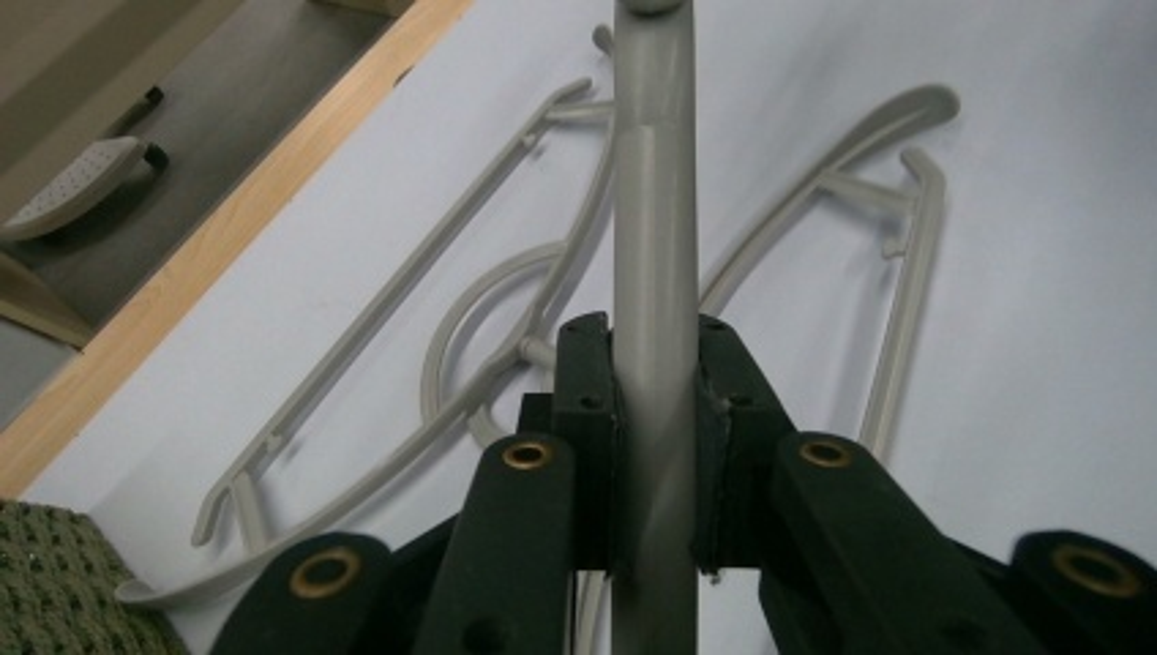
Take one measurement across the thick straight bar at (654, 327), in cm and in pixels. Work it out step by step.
Physical span ≈ 1.3 cm
Edge pixels: (615, 327), (697, 327)
Span in the image = 697 − 615 = 82 px
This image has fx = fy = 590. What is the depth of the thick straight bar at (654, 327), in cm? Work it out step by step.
Depth = focal length × physical span / span in the image = 590 × 1.3 / 82 = 9.4 cm
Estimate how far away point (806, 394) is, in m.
0.256
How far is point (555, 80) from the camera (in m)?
0.401
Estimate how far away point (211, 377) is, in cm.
35.7
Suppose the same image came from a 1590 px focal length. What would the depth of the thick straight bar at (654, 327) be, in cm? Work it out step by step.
Depth = focal length × physical span / span in the image = 1590 × 1.3 / 82 = 25.2 cm
